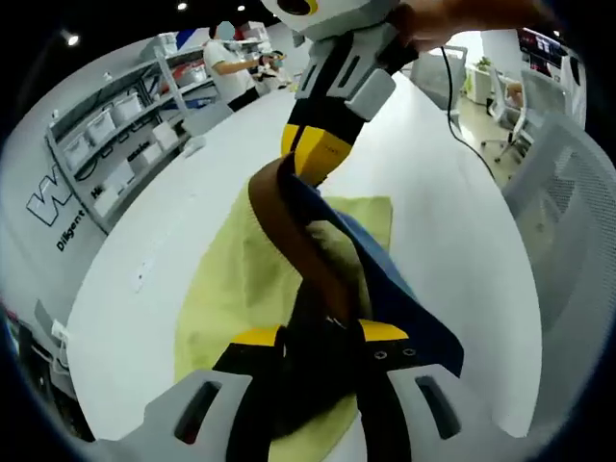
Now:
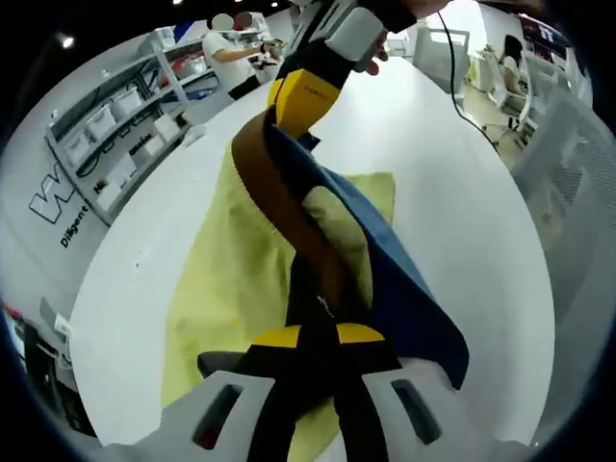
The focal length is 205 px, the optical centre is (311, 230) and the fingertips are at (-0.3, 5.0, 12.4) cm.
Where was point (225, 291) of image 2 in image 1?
[236, 307]
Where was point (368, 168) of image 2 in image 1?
[367, 191]
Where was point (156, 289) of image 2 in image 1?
[162, 301]
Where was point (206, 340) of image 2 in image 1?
[218, 353]
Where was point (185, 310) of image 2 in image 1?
[196, 324]
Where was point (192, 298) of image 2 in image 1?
[204, 314]
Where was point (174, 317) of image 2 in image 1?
[185, 330]
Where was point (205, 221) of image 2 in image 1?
[214, 241]
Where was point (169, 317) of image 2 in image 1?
[179, 330]
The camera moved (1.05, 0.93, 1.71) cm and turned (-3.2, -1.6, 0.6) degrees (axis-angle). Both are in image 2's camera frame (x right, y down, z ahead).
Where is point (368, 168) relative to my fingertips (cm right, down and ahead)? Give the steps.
In image 1: (367, 191)
Lens distortion: too large to triangulate
Depth by eye ≈ 24.4 cm
Right of the camera ≈ 7.1 cm
Down from the camera ≈ -7.8 cm
Offset = (right, down, depth) − fingertips = (7.1, -7.8, 24.4) − (-0.3, 5.0, 12.4) = (7.4, -12.8, 12.0) cm
Would closing now pinch that exact spot? no
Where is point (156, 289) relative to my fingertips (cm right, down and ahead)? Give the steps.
In image 1: (162, 301)
Lens distortion: too large to triangulate
Depth by eye ≈ 22.4 cm
Right of the camera ≈ -22.5 cm
Down from the camera ≈ 8.5 cm
Offset = (right, down, depth) − fingertips = (-22.5, 8.5, 22.4) − (-0.3, 5.0, 12.4) = (-22.2, 3.5, 10.0) cm
Would closing now pinch that exact spot? no
